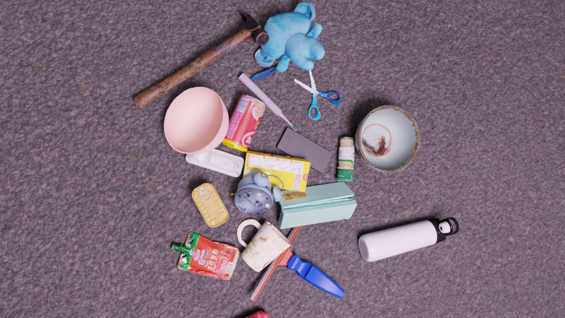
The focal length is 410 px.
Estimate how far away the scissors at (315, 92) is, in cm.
100.7
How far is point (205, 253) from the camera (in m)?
0.915
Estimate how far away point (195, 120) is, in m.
0.866
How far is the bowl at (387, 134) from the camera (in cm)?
99.6
